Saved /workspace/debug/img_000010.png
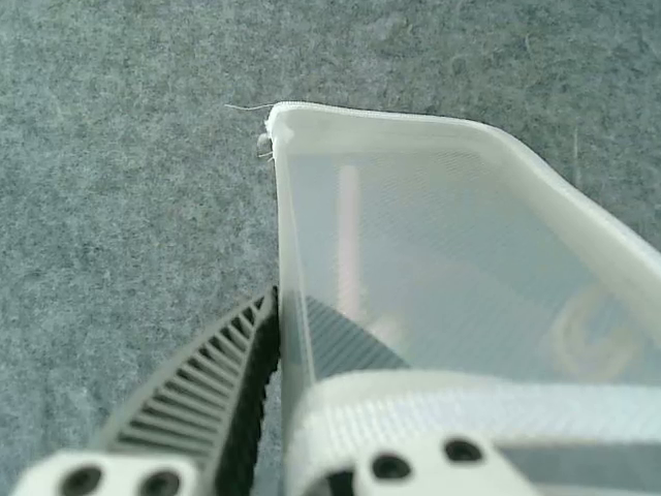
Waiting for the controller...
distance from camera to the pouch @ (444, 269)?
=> About 188 mm
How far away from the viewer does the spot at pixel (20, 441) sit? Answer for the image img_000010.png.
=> About 234 mm
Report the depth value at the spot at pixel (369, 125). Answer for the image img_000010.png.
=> About 207 mm
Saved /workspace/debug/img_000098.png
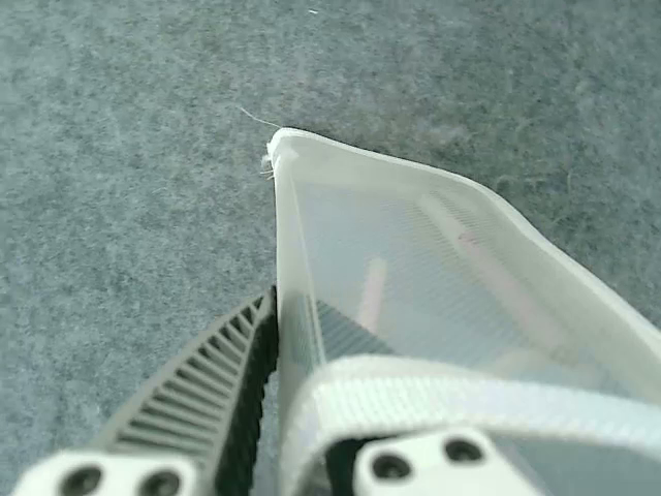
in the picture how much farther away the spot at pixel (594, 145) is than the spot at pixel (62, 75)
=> About 41 mm
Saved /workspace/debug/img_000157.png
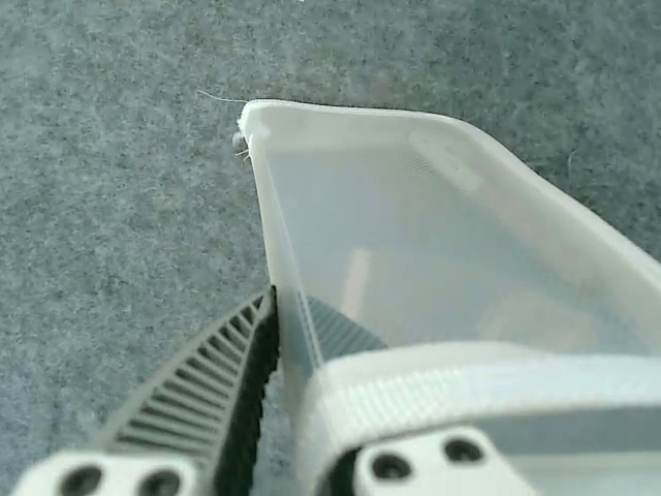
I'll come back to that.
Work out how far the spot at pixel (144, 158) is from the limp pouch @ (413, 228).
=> About 158 mm
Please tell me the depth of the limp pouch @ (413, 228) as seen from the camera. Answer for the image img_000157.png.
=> About 197 mm
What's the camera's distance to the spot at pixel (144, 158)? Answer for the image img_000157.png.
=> About 260 mm
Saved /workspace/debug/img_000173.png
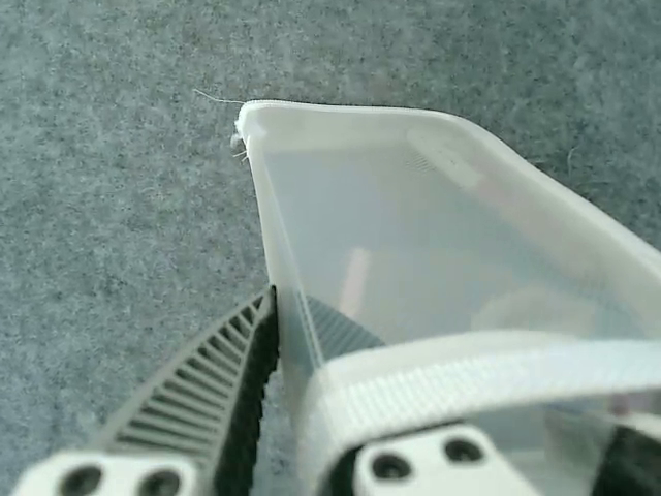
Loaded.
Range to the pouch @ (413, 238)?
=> About 265 mm
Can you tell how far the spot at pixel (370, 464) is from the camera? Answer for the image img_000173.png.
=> About 74 mm
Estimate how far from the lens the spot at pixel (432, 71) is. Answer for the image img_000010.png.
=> About 274 mm
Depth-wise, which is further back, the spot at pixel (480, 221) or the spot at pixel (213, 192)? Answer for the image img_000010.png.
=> The spot at pixel (213, 192)
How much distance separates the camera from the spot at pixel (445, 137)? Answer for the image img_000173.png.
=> About 276 mm
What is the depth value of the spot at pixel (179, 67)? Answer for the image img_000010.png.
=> About 266 mm
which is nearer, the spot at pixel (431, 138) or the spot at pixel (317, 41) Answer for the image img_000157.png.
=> The spot at pixel (431, 138)
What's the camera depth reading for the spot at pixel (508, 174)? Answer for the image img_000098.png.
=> About 294 mm
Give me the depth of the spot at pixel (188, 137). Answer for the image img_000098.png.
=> About 270 mm
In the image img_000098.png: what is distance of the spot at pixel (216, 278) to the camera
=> About 269 mm
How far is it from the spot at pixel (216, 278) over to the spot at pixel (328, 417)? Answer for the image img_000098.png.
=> About 195 mm
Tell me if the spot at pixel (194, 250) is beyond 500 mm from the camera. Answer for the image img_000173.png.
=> No
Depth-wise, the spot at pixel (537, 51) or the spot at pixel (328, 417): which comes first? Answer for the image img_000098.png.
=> The spot at pixel (328, 417)
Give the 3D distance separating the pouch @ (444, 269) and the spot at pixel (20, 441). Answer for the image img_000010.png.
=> About 225 mm
